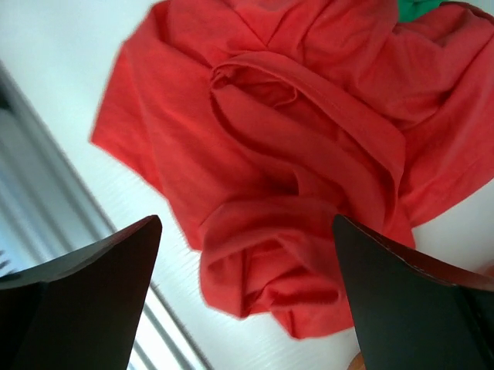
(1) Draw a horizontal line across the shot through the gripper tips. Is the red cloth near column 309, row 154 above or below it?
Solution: above
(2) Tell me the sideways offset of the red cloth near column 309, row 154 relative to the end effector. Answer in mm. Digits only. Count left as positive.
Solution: -40
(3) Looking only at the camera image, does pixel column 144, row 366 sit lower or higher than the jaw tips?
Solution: lower
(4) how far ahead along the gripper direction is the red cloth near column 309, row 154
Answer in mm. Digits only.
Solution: 56
